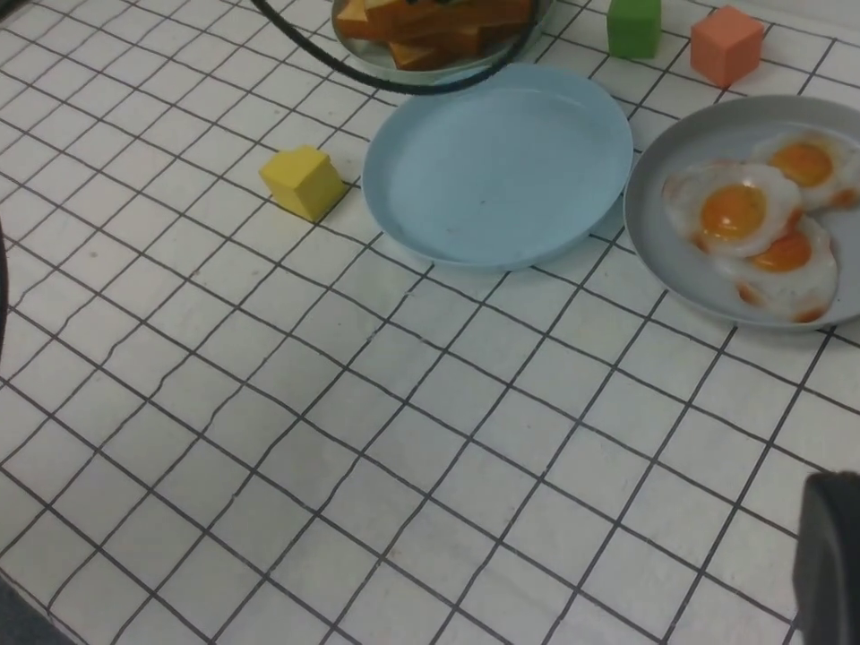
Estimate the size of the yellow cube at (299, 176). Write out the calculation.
Real size ≈ 5.0 cm
Opposite edges: (276, 153), (330, 207)
Size in the image = √((330 - 276)² + (207 - 153)²) = 76 px
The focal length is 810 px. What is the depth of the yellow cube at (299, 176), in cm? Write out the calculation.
Depth = focal length · real size / size in the image = 810 · 5.0 / 76 = 53.3 cm
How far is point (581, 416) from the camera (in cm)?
45.9
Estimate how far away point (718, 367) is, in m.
0.46
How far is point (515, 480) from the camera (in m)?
0.44
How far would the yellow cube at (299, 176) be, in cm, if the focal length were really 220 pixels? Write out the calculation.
Depth = focal length · real size / size in the image = 220 · 5.0 / 76 = 14.5 cm
